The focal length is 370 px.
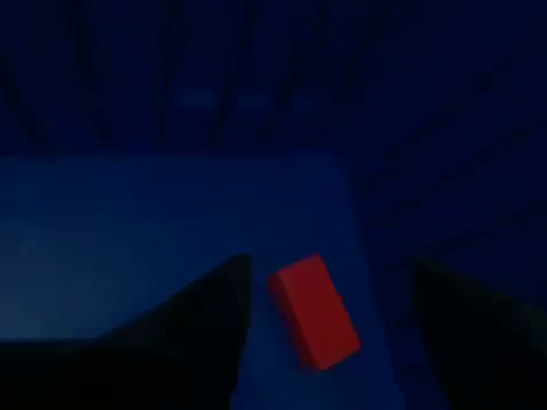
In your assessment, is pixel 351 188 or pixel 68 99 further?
pixel 351 188

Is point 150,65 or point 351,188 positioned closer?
point 150,65

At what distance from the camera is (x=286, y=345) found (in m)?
0.222

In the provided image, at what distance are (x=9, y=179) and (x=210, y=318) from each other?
200 mm

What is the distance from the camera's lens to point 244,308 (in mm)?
97

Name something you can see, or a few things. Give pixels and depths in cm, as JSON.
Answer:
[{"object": "red block", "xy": [316, 310], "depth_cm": 20.5}]

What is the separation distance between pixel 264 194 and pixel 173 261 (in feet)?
0.243

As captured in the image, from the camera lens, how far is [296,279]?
0.208 m

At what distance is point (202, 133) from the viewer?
23.8cm

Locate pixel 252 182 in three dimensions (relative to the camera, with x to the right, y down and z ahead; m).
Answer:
(-0.014, -0.015, 0.255)

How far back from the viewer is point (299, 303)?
0.204 meters

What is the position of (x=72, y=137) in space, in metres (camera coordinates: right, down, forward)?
(-0.116, -0.039, 0.219)

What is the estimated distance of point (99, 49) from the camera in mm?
169

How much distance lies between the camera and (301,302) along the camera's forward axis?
204 mm

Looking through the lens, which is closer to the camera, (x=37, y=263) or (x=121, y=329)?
(x=121, y=329)

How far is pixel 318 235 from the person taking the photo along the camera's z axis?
251 mm

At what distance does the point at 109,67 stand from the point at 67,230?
0.313 ft

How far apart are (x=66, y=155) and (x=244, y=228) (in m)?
0.117
